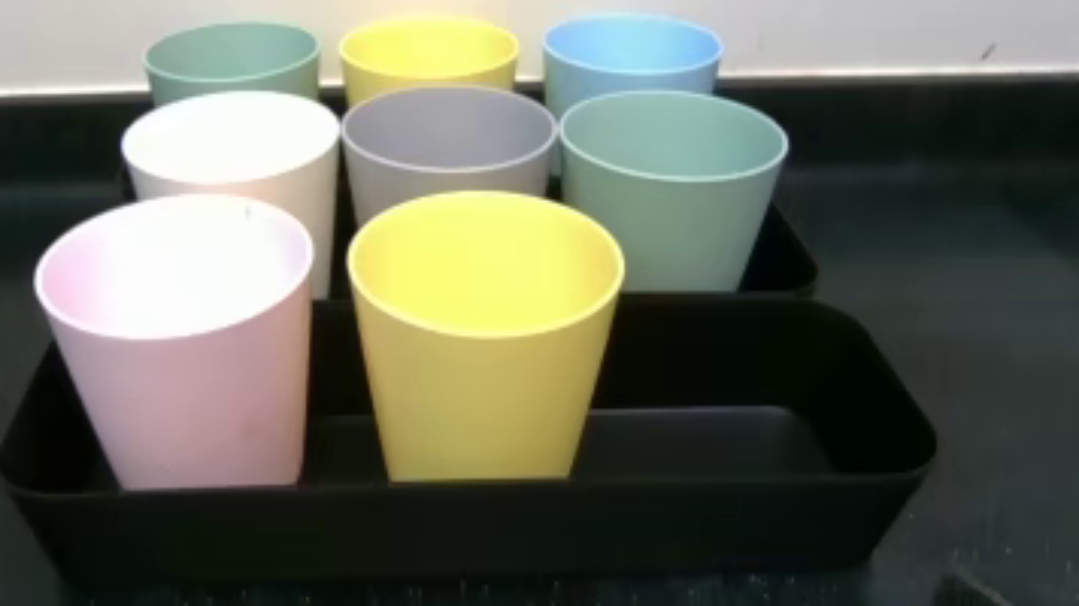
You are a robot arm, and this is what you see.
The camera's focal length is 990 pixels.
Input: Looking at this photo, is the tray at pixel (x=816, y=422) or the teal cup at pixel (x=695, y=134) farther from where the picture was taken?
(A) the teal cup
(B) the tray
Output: (A)
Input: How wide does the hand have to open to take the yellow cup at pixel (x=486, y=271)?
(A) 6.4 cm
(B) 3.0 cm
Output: (A)
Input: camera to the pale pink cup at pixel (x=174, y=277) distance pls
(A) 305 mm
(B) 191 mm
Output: (A)
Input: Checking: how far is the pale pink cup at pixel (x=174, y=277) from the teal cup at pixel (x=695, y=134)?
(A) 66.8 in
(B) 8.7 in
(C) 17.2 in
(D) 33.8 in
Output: (B)
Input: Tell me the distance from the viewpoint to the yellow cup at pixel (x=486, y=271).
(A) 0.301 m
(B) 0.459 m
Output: (A)
